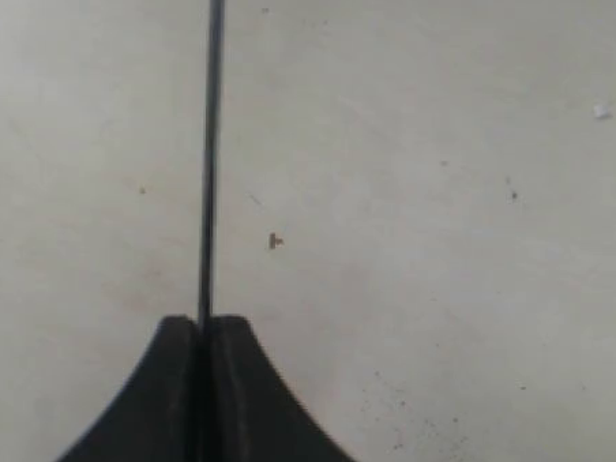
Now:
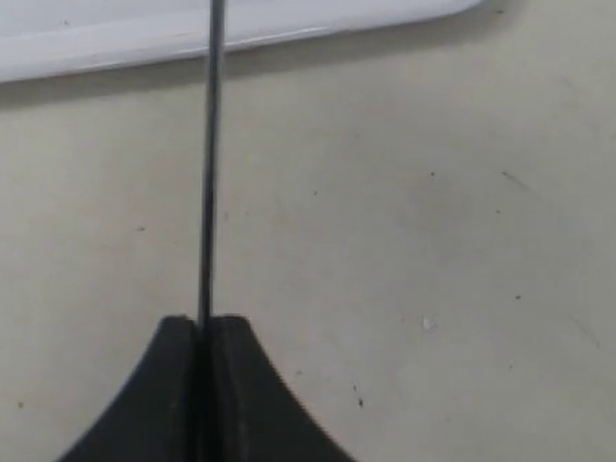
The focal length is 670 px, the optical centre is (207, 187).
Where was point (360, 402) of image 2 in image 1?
[513, 195]
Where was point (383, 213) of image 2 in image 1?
out of view
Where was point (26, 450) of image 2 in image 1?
[149, 236]
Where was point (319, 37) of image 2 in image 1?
out of view
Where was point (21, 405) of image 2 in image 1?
[141, 192]
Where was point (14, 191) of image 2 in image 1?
out of view
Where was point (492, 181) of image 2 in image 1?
out of view
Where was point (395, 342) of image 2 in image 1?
[560, 131]
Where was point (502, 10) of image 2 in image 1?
out of view
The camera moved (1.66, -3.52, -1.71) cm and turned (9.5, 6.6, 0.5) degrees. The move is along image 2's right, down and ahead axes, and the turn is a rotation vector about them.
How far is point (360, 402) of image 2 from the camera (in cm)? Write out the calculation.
Match in image 1: (513, 195)
Lens distortion: small
With the camera's turn undone = (513, 195) rotated by (-9.5, -6.6, -0.5) degrees = (428, 302)
Shift in y = 302 - 402 = -100 px
Pixels from centre = 302 - 187 = 115 px
Depth = (focal length · move down - pixels from centre · move ahead) / shift = (670 · (-3.52) - 115 · (-1.71)) / (-100) = (-2358.4 - (-196.65)) / (-100) = -2161.75 / (-100) = 21.6 cm
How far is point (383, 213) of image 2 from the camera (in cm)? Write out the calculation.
Match in image 1: out of view, so can't triangulate
Depth by eye ≈ 23.5 cm
